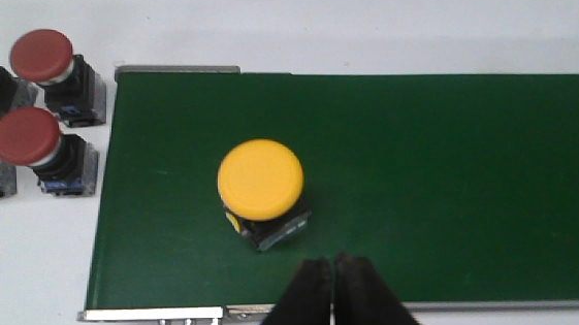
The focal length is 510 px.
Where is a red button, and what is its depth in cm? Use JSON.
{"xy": [28, 129], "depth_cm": 30.4}
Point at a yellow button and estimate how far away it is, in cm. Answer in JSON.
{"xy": [260, 173], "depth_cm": 25.4}
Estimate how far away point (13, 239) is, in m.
0.357
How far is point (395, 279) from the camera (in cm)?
29.2
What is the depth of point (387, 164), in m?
0.316
